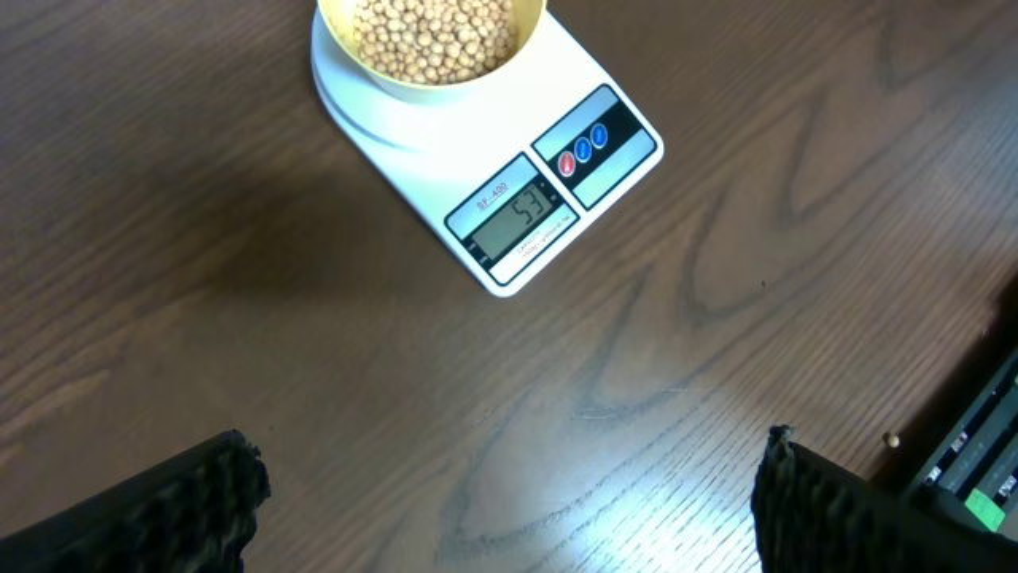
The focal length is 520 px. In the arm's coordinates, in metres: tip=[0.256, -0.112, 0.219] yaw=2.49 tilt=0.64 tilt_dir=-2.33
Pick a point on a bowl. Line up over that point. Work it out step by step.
Bowl: at (411, 93)
Spot straight below the gripper: (480, 408)
Gap right in the image ≈ -0.041 m
Gap up in the image ≈ 0.164 m
Image right, in the arm's axes = (cos(yaw), sin(yaw)) = (cos(2.49), sin(2.49)) = (-0.795, 0.606)
Image up, in the arm's axes = (-sin(yaw), cos(yaw)) = (-0.606, -0.795)
Move = gap right × image right + gap up × image up = -0.041 × (-0.795, 0.606) + 0.164 × (-0.606, -0.795) = (-0.067, -0.155) m
Target = tip + move = (0.256, -0.112) + (-0.067, -0.155) = (0.189, -0.267) m
Distance to move = √((-0.067)² + (-0.155)²) = 0.169 m
Already lined up (within 0.02 m)? 0.169 ≥ 0.02, so no
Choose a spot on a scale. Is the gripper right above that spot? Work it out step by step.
Scale: at (511, 161)
Spot straight below the gripper: (480, 408)
Gap right in the image ≈ 0.015 m
Gap up in the image ≈ 0.150 m
Image right, in the arm's axes = (cos(yaw), sin(yaw)) = (cos(2.49), sin(2.49)) = (-0.795, 0.606)
Image up, in the arm's axes = (-sin(yaw), cos(yaw)) = (-0.606, -0.795)
Move = gap right × image right + gap up × image up = 0.015 × (-0.795, 0.606) + 0.150 × (-0.606, -0.795) = (-0.103, -0.110) m
Target = tip + move = (0.256, -0.112) + (-0.103, -0.110) = (0.153, -0.222) m
Distance to move = √((-0.103)² + (-0.110)²) = 0.151 m
Lined up (within 0.02 m)? 0.151 ≥ 0.02, so no
